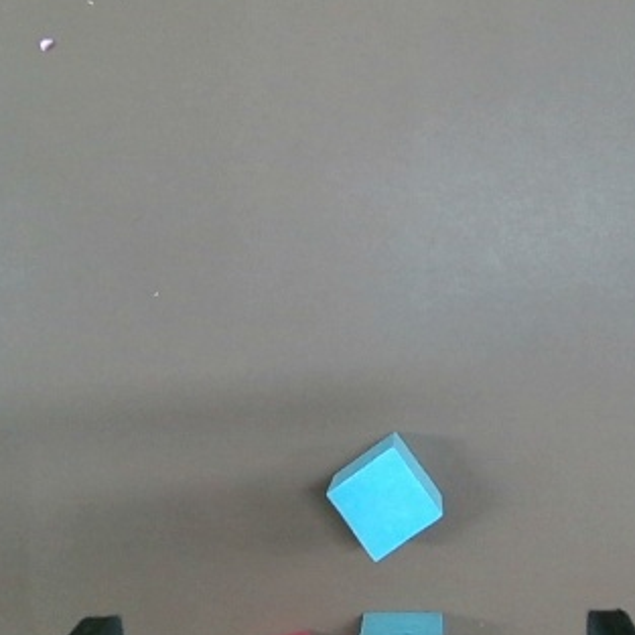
width across the light blue cube located at column 386, row 496 - 65 mm
the light blue cube located at column 386, row 496 z distance from camera - 548 mm
